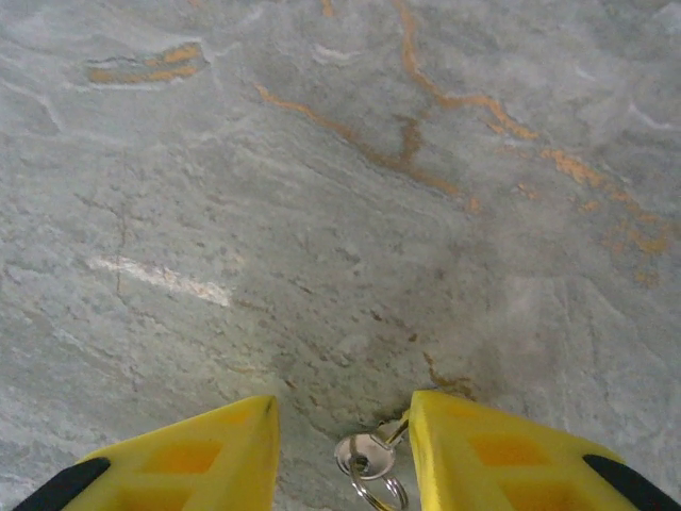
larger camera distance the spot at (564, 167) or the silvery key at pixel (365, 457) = silvery key at pixel (365, 457)
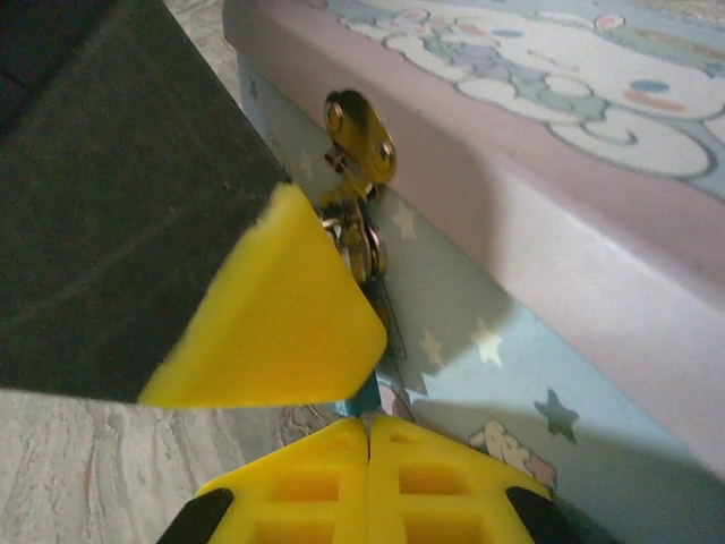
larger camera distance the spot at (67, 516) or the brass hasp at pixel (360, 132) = spot at (67, 516)
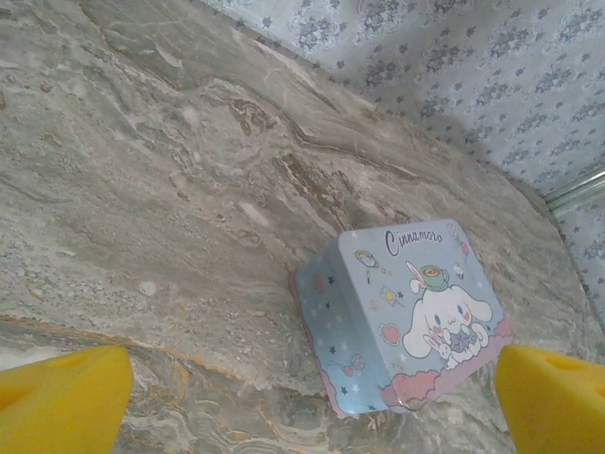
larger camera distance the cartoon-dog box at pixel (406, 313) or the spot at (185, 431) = cartoon-dog box at pixel (406, 313)
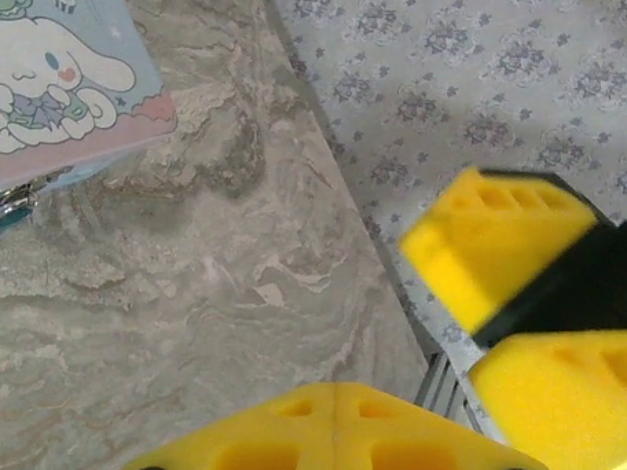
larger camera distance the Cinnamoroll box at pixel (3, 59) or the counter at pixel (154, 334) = counter
